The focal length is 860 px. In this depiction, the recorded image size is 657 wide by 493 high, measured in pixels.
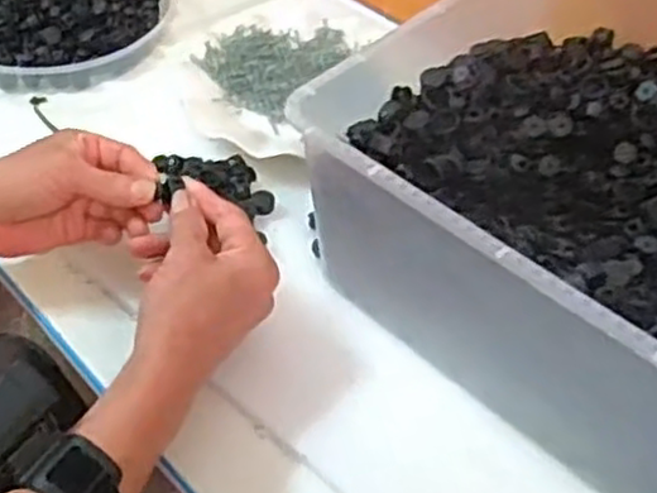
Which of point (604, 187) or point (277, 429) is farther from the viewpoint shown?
point (604, 187)

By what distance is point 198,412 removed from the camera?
0.520 metres

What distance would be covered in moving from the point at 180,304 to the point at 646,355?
8.92 inches

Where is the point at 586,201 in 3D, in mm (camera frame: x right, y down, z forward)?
(161, -30, 605)

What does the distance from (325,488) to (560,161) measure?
26.4 cm

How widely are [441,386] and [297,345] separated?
0.088 m

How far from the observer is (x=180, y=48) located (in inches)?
29.66

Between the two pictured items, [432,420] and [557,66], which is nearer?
[432,420]

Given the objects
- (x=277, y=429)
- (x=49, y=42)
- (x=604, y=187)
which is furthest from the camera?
(x=49, y=42)

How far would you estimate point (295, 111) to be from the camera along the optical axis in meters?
0.484

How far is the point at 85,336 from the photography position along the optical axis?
553mm

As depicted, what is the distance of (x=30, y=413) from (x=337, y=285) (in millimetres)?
223

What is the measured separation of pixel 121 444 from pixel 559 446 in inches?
9.49

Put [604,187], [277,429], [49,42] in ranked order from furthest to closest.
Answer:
[49,42] → [604,187] → [277,429]

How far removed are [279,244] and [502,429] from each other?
184mm

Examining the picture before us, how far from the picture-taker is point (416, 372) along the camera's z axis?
0.552 meters

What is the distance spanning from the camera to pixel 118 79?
2.396 feet

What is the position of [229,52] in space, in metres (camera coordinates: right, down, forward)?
(-0.084, -0.163, 0.717)

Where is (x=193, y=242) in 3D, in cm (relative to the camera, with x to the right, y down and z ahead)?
(-8.1, -0.3, 51.2)

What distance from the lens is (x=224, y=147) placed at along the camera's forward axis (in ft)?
2.122

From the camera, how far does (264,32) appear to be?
2.449ft

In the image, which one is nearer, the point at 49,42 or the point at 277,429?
the point at 277,429

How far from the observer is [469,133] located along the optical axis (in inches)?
22.29
